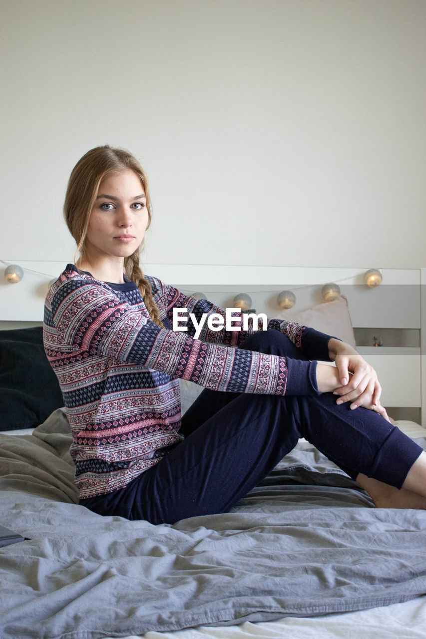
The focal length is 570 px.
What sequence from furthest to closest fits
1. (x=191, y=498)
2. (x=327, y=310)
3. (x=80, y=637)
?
(x=327, y=310), (x=191, y=498), (x=80, y=637)

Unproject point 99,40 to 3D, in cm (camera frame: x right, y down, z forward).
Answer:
(-47, -116, 239)

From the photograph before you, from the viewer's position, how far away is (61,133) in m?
2.39

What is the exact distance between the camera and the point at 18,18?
7.72ft

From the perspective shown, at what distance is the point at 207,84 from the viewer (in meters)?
2.46

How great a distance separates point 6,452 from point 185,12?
1.93m

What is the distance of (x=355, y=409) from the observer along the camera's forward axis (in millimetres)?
1057

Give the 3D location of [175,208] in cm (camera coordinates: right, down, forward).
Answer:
(-16, -48, 247)

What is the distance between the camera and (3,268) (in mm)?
2330

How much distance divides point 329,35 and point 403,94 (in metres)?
0.41

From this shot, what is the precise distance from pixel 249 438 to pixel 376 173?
1.81 meters

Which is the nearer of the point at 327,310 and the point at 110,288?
the point at 110,288

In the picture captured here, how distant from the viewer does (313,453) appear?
158 cm

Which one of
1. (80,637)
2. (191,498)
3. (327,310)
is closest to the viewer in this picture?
(80,637)

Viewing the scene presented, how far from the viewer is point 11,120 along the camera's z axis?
7.75 ft

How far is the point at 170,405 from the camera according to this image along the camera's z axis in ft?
3.90

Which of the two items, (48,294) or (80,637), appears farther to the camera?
(48,294)

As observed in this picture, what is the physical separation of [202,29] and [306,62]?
0.47 metres

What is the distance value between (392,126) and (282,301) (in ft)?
3.06

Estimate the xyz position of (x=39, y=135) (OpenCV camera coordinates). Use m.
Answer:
(-0.72, -0.77, 2.38)

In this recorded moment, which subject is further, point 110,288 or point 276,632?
point 110,288

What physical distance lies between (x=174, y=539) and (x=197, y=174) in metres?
1.79

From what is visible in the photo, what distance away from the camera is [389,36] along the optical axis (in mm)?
2488
